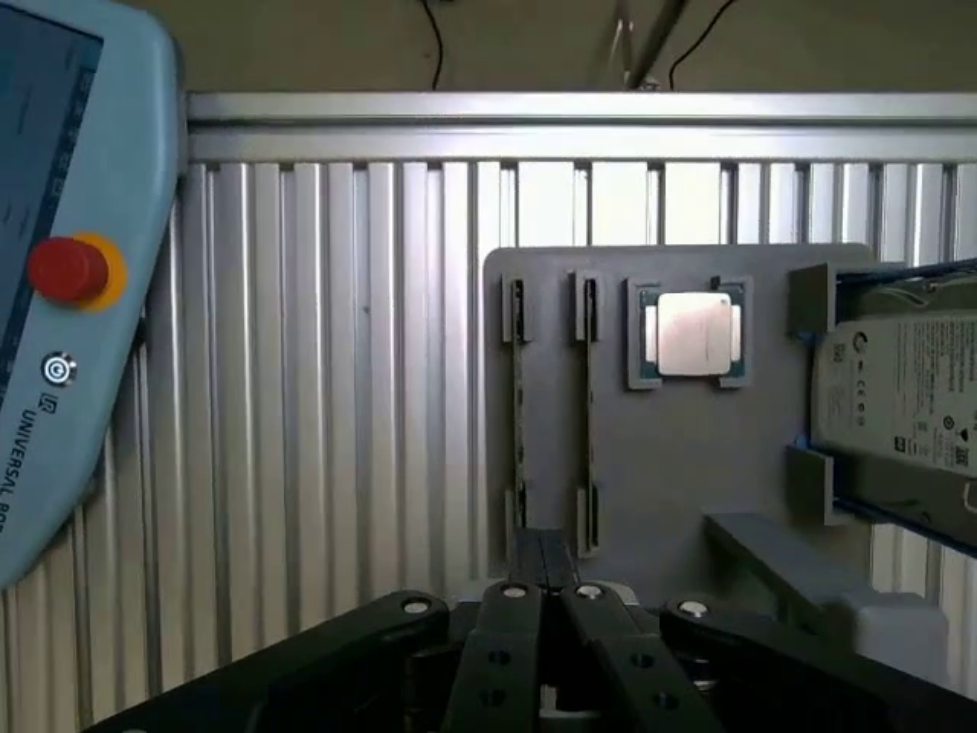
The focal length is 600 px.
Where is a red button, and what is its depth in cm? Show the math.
Position in the image: (66, 268)
Edges: (67, 238), (67, 303)
Span in the image = 303 - 238 = 65 px
Actual span ≈ 2.8 cm
Depth = focal length * actual span / span in the image = 600 * 2.8 / 65 = 25.8 cm
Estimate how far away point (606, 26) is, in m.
1.109
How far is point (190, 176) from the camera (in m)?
0.318
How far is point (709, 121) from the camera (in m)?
0.319
